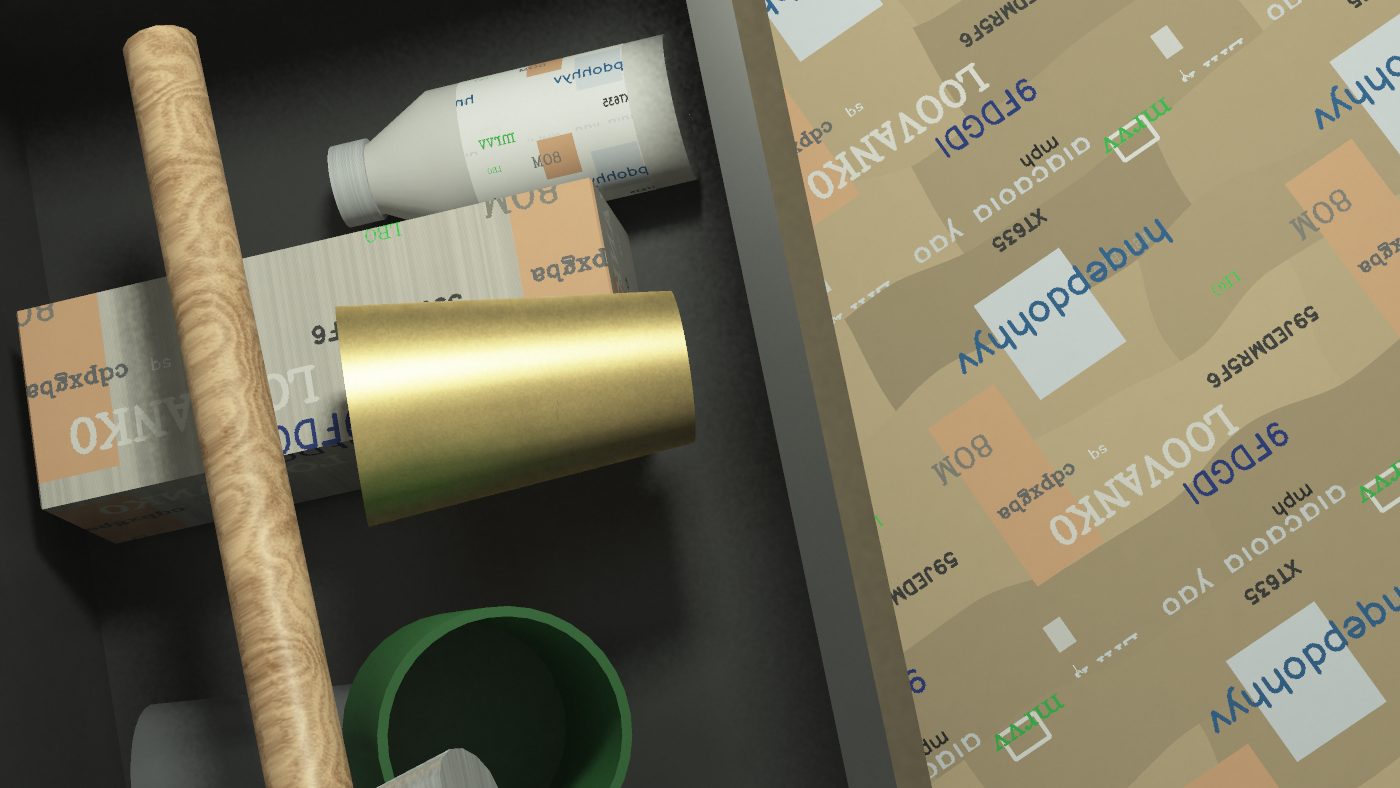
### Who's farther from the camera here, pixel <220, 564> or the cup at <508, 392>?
Pixel <220, 564>.

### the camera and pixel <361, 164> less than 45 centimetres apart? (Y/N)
N.

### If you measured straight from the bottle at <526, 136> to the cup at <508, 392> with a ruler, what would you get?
About 13.5 centimetres.

